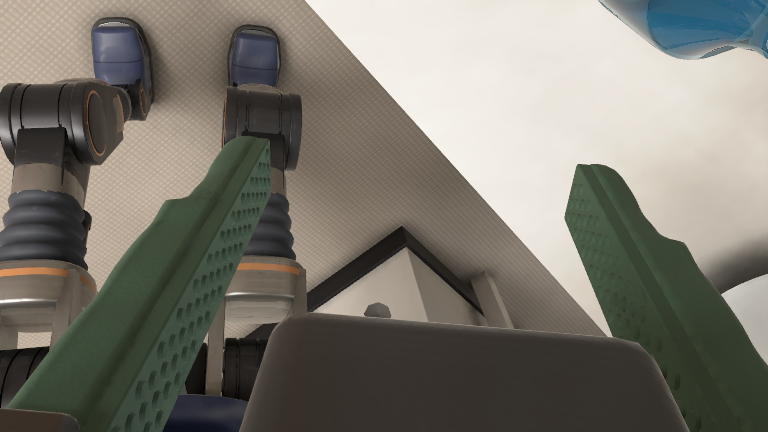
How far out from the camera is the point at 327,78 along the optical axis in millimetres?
1334

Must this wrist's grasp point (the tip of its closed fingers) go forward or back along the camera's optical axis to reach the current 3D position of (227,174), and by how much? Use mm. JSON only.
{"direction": "back", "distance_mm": 25}

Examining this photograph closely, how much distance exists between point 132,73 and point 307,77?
1.139 ft

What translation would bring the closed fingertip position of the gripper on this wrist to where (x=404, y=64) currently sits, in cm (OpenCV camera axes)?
(0.8, -12.1, 36.8)

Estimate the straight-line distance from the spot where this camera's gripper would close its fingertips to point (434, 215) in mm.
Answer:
1458

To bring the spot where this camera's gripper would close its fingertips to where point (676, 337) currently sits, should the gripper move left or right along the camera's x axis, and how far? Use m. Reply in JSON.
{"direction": "right", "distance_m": 0.038}

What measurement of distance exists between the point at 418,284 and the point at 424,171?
0.28 m

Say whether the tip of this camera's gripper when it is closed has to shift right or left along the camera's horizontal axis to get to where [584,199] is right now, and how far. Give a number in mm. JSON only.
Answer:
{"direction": "right", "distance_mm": 40}

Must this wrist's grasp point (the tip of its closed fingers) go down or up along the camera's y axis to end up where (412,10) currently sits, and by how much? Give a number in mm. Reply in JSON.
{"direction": "up", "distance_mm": 158}

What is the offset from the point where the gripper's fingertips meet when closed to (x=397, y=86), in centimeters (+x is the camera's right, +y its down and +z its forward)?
(0.2, -10.4, 38.0)

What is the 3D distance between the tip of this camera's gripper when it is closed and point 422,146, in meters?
1.33

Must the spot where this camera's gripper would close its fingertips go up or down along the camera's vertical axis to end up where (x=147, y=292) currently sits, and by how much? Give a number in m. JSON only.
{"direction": "down", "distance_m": 0.023}

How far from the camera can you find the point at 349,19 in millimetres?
504

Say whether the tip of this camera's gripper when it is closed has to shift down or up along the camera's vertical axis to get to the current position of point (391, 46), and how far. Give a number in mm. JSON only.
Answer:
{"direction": "up", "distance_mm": 133}

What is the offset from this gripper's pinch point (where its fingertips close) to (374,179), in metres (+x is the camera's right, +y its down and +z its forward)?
(-0.033, -0.079, 1.350)

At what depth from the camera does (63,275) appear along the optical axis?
27.55 inches

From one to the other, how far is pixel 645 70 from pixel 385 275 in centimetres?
105.1

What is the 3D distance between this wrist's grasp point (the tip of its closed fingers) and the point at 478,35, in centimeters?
39.7

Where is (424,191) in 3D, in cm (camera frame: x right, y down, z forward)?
(10.2, -6.2, 156.7)

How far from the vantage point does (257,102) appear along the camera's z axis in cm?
84.3
